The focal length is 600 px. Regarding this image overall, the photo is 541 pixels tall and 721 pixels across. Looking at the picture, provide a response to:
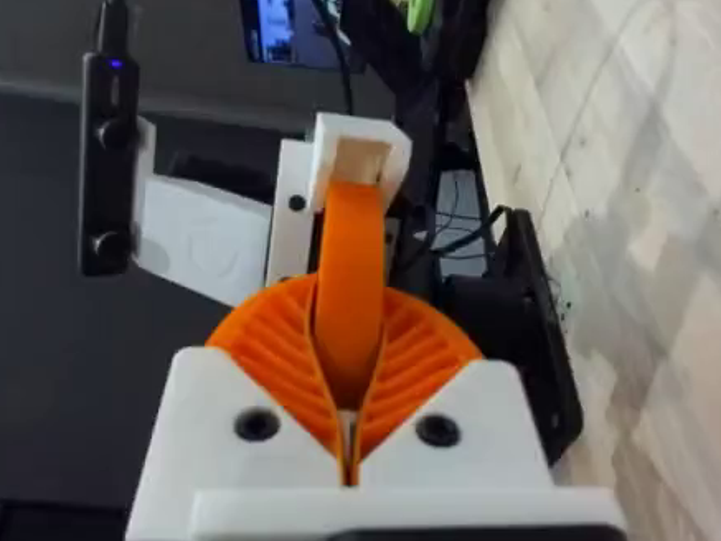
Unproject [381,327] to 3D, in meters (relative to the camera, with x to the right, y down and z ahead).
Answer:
(0.006, 0.016, 0.174)

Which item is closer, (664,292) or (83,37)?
(664,292)

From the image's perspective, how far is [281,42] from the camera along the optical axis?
1.590 meters

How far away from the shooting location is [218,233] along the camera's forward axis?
319 mm

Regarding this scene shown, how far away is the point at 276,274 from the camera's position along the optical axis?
29.3 centimetres

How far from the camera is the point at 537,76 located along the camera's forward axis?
527 mm

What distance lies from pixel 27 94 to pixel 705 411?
3604 mm

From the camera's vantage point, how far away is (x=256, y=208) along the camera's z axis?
1.029 feet

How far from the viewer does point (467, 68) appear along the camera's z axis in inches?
28.76

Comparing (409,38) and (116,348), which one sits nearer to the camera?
(409,38)

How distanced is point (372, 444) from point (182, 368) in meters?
0.050

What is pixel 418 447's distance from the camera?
136 millimetres

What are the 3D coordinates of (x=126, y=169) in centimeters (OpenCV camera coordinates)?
(-13.2, -5.7, 33.2)

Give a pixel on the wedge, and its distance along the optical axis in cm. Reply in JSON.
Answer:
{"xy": [348, 268], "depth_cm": 18.0}

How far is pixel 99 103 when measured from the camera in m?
0.319

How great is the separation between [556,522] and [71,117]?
3.443 metres

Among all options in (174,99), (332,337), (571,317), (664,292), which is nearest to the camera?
(332,337)

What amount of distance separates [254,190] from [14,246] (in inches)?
103.06
